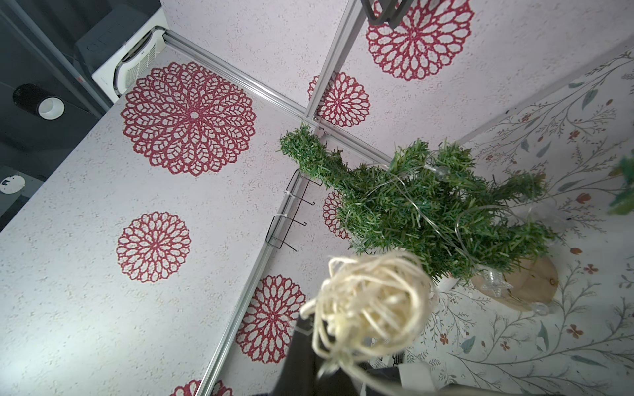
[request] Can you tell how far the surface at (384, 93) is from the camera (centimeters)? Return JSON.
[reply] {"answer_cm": 62.7}
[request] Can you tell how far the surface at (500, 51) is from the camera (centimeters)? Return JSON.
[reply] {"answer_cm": 44.9}
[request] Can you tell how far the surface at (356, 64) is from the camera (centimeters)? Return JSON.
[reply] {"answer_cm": 58.6}
